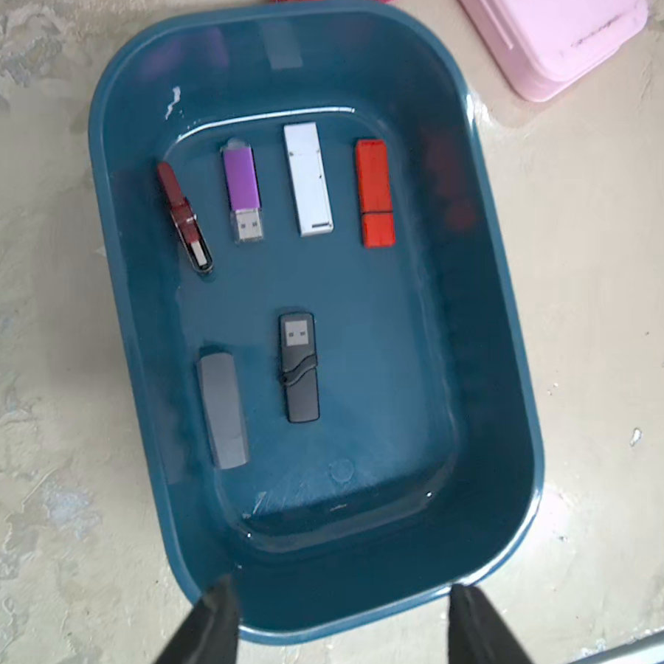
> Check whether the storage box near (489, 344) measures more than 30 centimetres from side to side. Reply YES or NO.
NO
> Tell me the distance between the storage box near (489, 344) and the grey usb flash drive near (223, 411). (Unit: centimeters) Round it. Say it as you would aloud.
Fourteen centimetres
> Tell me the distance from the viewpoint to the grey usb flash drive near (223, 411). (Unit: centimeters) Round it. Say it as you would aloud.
Twenty-five centimetres
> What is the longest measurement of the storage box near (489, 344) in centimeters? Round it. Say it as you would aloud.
Twenty-four centimetres
